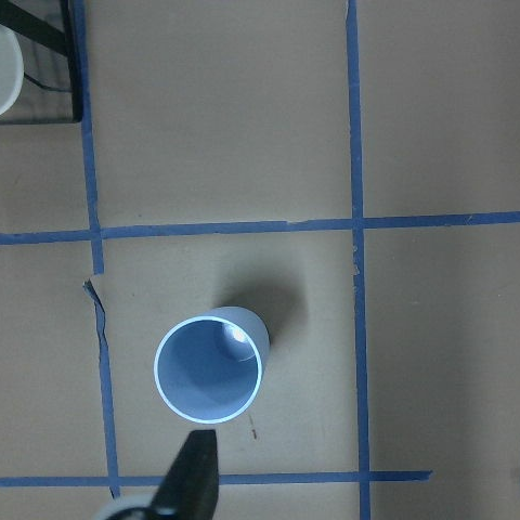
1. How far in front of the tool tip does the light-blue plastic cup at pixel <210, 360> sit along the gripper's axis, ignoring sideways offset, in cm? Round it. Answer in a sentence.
In the gripper's forward direction, the gap from the tips to the light-blue plastic cup at pixel <210, 360> measures 28 centimeters.
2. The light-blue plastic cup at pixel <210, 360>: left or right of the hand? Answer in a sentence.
With respect to the fingers, the light-blue plastic cup at pixel <210, 360> is located on the left.
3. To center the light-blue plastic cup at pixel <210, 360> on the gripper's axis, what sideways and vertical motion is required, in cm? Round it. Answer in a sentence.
The alignment correction needed for the light-blue plastic cup at pixel <210, 360> in gripper coordinates is 12 centimeters to the left and 6 centimeters down.
